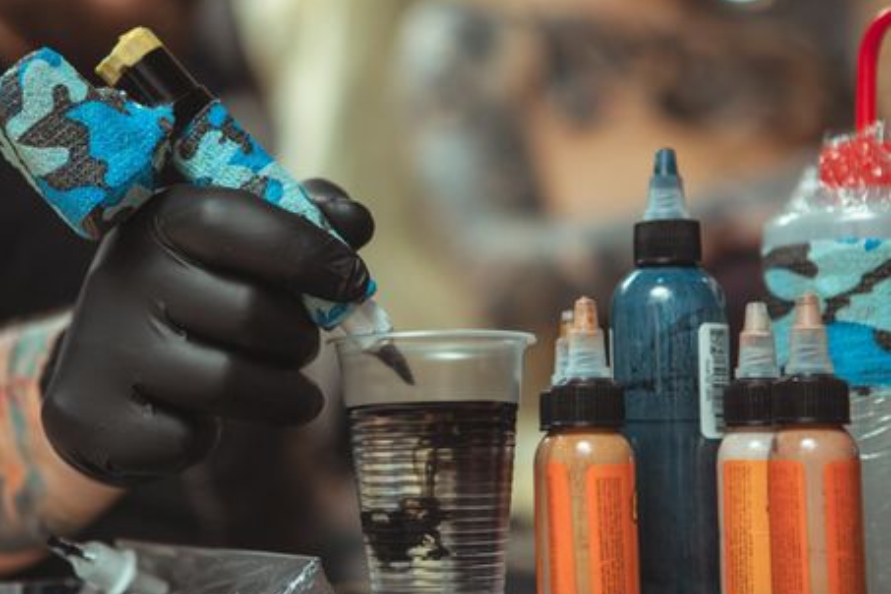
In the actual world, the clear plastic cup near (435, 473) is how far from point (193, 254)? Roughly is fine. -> 110 mm
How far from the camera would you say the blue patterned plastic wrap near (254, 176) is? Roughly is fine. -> 767 mm
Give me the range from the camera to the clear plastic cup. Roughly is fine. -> 744 mm
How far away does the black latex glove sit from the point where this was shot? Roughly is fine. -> 781 mm
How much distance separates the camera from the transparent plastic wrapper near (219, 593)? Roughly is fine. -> 791 mm
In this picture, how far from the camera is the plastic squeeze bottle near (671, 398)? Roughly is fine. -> 734 mm
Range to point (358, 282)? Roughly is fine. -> 755 mm
